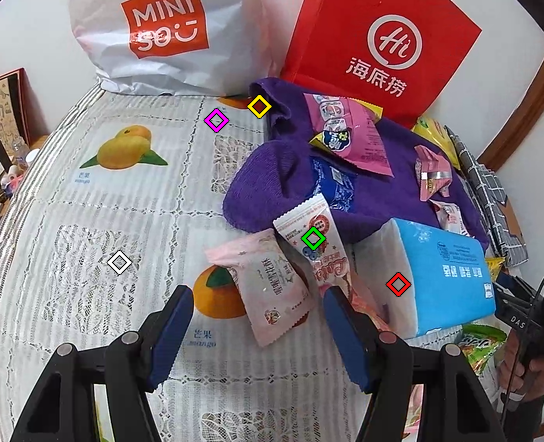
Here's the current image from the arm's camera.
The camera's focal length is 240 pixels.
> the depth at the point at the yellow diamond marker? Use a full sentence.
The camera sees the point at the yellow diamond marker at a depth of 29 cm.
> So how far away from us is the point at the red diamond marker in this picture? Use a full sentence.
Measured from the camera, the point at the red diamond marker is 14 cm away.
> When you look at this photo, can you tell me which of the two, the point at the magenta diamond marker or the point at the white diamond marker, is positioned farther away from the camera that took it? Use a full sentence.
Ranking the point at the magenta diamond marker and the point at the white diamond marker by depth, the farther comes out as the point at the magenta diamond marker.
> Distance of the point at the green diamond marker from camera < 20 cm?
yes
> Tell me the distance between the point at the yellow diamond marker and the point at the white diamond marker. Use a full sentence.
The point at the yellow diamond marker and the point at the white diamond marker sit about 25 cm from each other.
